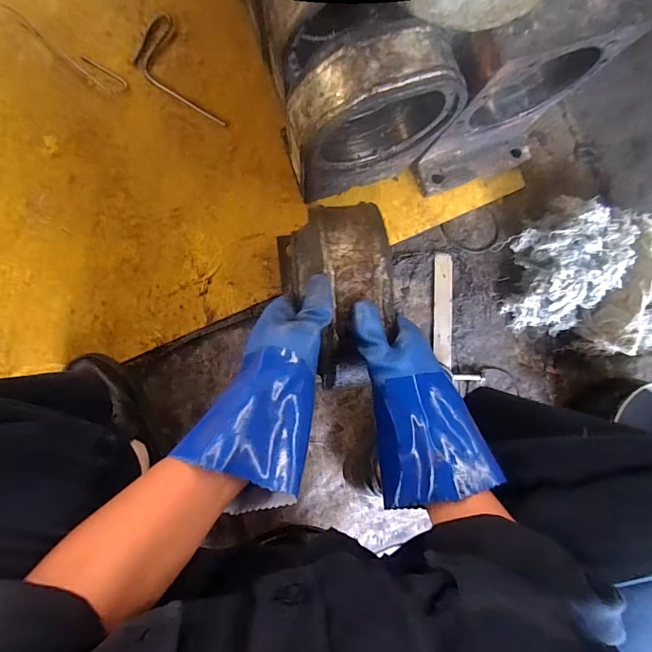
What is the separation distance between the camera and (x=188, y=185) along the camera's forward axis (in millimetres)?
691

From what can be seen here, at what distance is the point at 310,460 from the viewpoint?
71.6 centimetres

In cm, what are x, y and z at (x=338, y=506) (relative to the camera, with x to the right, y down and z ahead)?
(2.2, 32.2, 72.0)

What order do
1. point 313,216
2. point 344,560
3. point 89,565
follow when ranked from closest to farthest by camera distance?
point 89,565, point 344,560, point 313,216

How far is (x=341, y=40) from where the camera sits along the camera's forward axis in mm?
444

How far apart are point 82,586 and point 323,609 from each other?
145 millimetres

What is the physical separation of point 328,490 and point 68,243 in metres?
0.61

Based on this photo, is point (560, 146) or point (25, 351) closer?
point (25, 351)

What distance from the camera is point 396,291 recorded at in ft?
2.46

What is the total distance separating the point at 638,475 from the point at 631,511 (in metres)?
0.03

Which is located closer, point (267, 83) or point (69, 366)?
point (69, 366)

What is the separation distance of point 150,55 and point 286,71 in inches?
12.41

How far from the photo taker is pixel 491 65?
1.585ft

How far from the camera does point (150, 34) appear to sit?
0.69m

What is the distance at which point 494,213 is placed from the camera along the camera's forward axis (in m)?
0.78

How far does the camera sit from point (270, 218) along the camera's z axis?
2.356ft

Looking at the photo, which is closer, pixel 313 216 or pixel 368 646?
pixel 368 646

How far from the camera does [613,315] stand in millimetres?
690

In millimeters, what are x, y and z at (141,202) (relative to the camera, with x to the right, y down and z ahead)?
(-316, -211, 680)

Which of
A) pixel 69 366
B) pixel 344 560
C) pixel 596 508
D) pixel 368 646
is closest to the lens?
pixel 368 646

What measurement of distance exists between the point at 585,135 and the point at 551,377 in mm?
501

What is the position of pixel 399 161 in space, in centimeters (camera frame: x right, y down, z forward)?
(12.3, -27.8, 67.3)

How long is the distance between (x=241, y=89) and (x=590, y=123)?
69.9 centimetres
